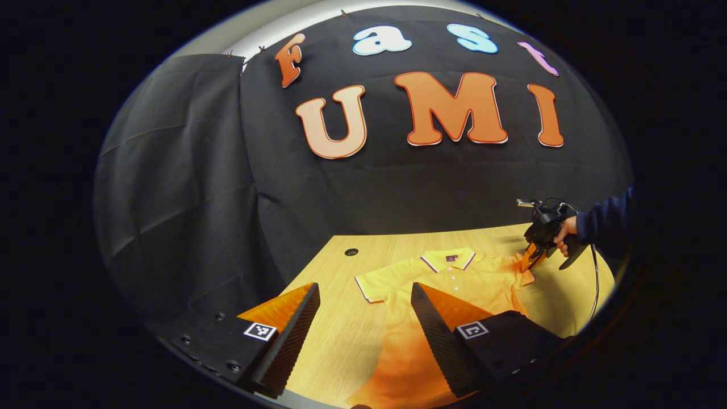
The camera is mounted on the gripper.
the spot at pixel (458,170) or the spot at pixel (335,173) in front: the spot at pixel (458,170)
the spot at pixel (401,295) distance from viewpoint: 40.7cm
farther from camera (the spot at pixel (405,203) vs the spot at pixel (274,326)): the spot at pixel (405,203)
